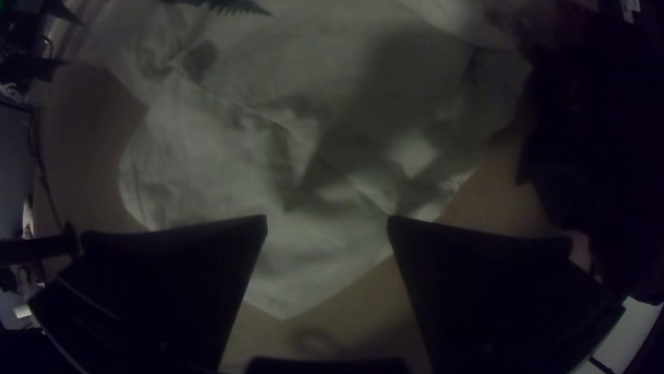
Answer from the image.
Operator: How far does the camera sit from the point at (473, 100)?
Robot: Maybe 14.3 centimeters.
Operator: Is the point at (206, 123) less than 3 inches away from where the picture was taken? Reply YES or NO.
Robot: NO
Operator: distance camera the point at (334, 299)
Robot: Roughly 15.5 centimeters.
